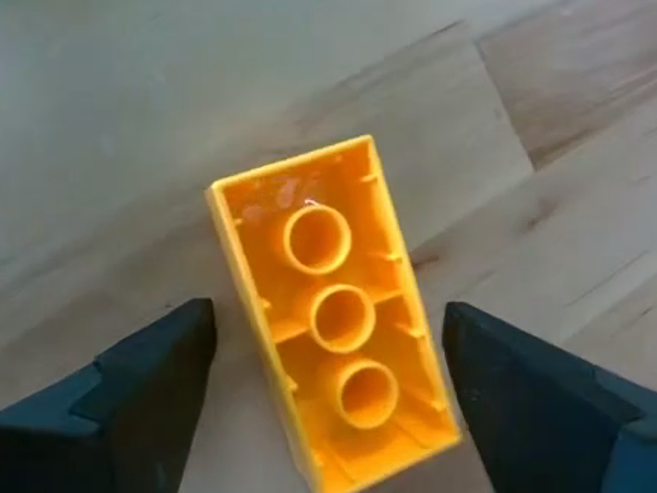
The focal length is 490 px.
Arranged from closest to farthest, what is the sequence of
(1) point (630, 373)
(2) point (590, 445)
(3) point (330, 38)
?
(2) point (590, 445), (3) point (330, 38), (1) point (630, 373)

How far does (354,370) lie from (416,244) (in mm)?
39

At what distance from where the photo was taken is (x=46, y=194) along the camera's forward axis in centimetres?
9.5

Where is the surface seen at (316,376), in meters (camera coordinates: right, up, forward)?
(-0.003, -0.025, 0.095)

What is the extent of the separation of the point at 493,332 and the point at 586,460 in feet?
0.088

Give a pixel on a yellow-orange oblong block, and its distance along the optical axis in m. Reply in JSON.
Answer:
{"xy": [336, 335], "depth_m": 0.095}

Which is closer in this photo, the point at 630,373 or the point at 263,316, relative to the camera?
the point at 263,316

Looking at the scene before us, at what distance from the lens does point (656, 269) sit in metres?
0.143

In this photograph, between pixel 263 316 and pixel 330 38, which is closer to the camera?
pixel 263 316

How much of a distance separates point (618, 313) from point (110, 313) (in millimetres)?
131

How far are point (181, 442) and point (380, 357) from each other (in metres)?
0.040

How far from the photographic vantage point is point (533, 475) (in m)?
0.078

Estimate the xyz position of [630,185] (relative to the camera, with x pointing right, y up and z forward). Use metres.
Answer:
(0.082, 0.017, 0.139)

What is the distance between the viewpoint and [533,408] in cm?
7.7

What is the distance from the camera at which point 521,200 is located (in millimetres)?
129

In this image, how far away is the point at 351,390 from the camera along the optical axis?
3.86 inches

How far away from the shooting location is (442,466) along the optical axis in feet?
0.409

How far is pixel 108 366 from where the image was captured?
0.070 meters
